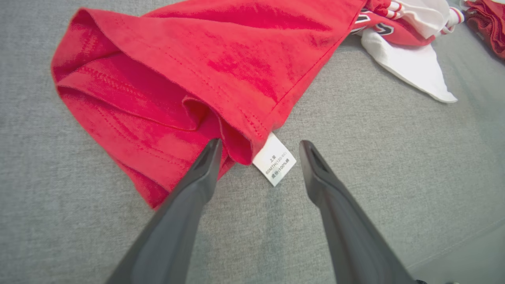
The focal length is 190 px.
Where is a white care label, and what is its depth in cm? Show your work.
Pixel: (274, 160)
Opposite edges: (260, 171), (286, 147)
Apparent span = √((286 − 260)² + (171 − 147)²) = 35 px
Physical span ≈ 2.5 cm
Distance = focal length × physical span ÷ apparent span = 190 × 2.5 ÷ 35 = 13.6 cm
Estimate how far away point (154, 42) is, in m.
0.11
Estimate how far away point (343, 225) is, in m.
0.06
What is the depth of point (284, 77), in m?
0.14
